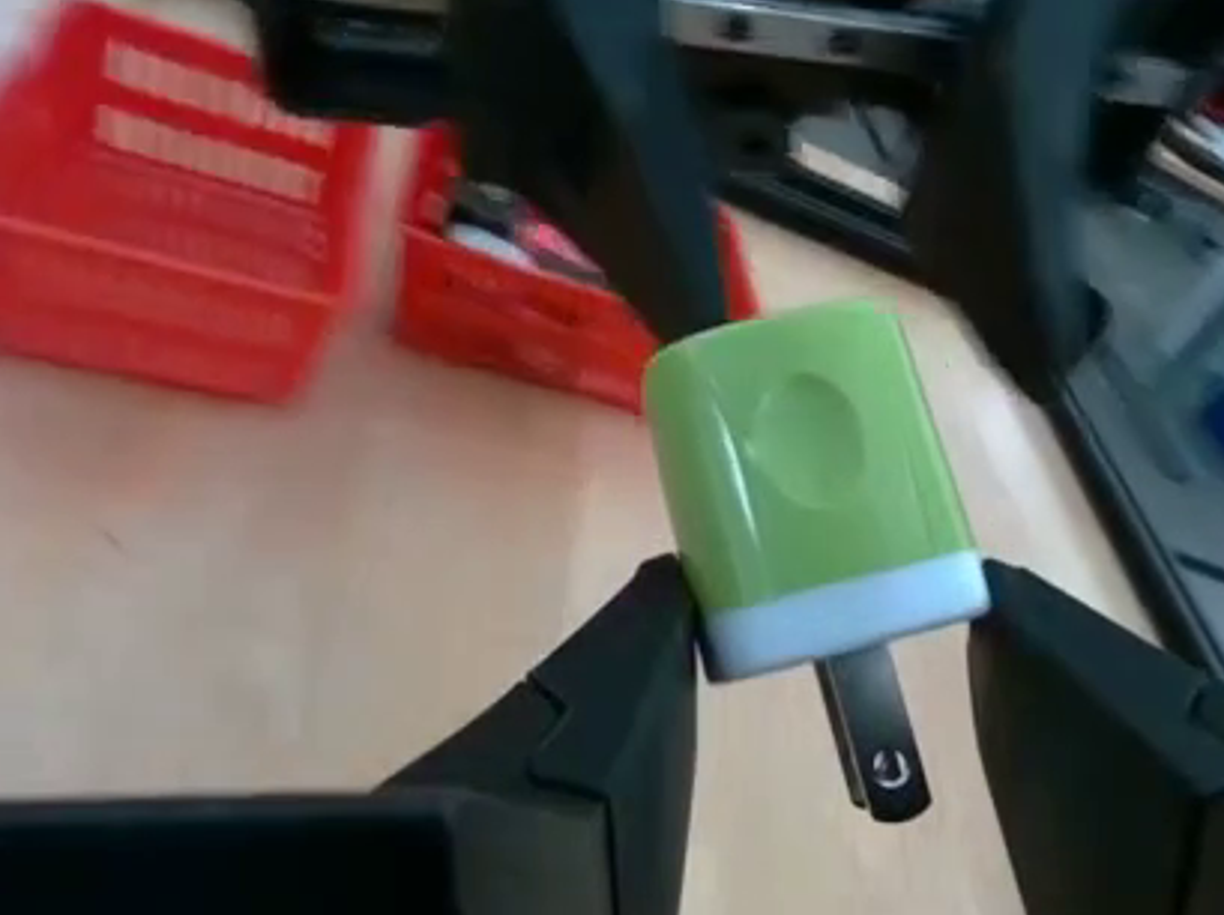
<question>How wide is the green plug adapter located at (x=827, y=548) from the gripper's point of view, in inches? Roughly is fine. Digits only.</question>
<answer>1</answer>
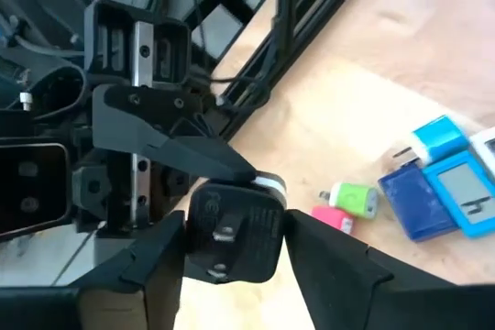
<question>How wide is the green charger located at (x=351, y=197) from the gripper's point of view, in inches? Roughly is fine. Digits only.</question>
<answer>1</answer>
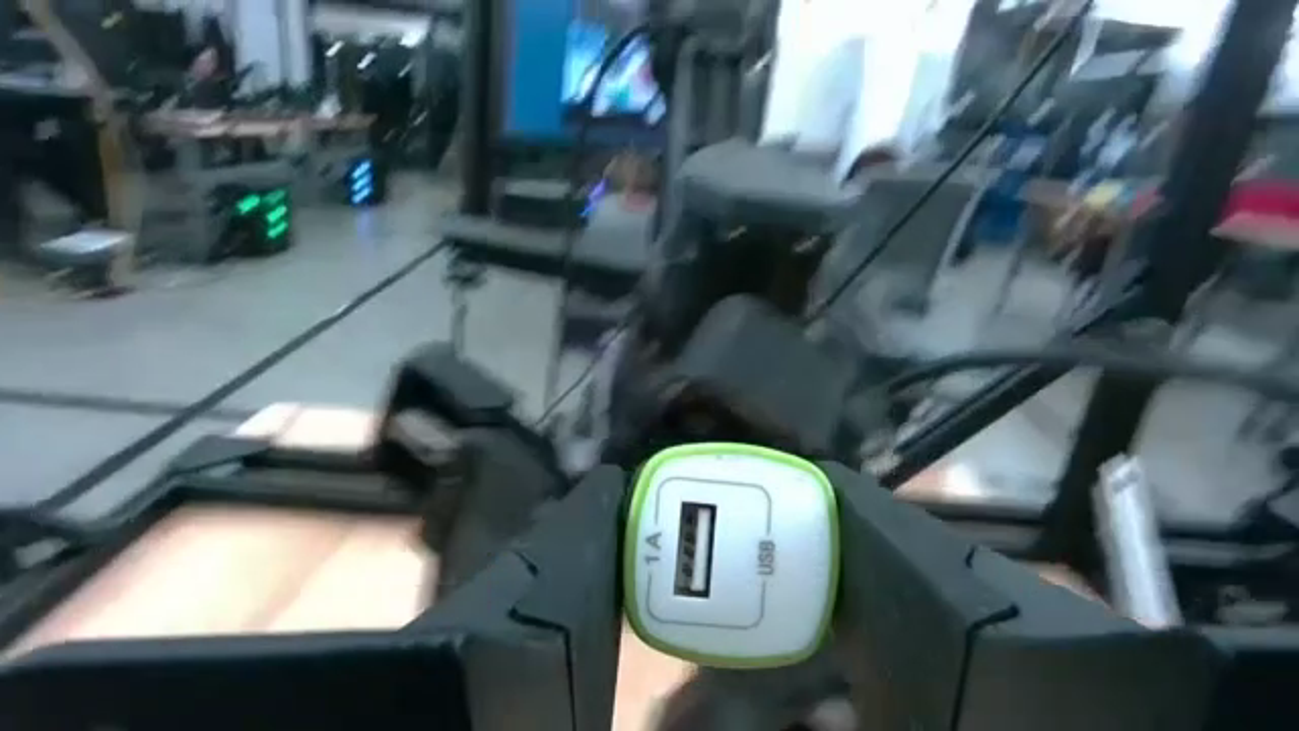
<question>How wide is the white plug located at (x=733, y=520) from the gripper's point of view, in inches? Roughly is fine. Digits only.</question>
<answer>1</answer>
